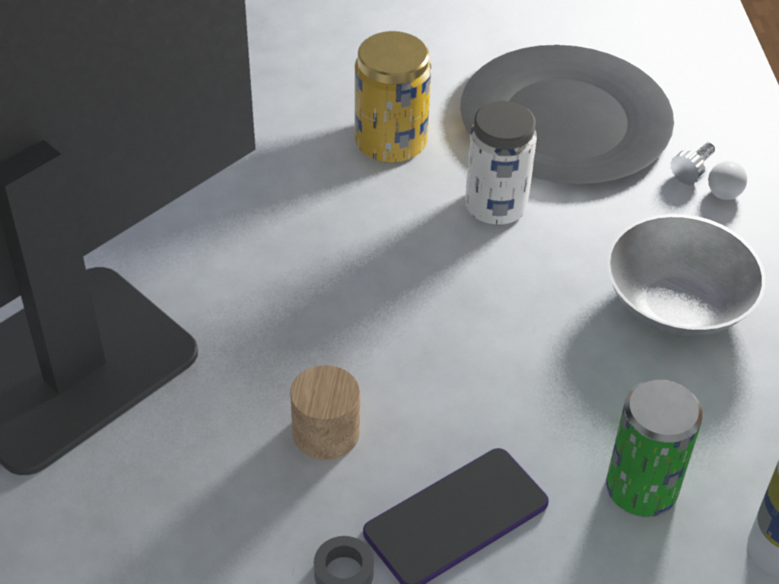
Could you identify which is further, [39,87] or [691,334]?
[691,334]

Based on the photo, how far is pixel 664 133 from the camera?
1552 mm

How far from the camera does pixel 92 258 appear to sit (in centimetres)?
142.4

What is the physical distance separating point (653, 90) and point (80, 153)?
728 mm

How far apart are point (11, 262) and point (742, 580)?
690 mm

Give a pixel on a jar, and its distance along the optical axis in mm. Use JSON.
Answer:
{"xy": [392, 96], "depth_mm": 1453}

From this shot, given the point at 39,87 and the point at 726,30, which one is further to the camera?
the point at 726,30

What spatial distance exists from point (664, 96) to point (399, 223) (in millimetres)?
369

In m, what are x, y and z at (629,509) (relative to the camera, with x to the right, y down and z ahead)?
(0.213, 0.193, 1.216)

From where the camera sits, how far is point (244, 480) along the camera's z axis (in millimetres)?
1242

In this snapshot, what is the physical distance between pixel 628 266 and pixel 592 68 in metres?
0.333

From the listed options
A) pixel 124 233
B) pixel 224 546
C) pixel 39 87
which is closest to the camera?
pixel 39 87

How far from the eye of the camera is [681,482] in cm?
120.1

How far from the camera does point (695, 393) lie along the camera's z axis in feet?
4.327

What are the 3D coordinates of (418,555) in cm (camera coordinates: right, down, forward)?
(2.5, 22.8, 118.3)

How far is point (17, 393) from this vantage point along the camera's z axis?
4.234ft

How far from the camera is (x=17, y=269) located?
118.1 centimetres

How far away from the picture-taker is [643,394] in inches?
45.75

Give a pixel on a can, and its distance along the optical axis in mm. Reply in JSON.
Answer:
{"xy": [653, 447], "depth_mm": 1143}
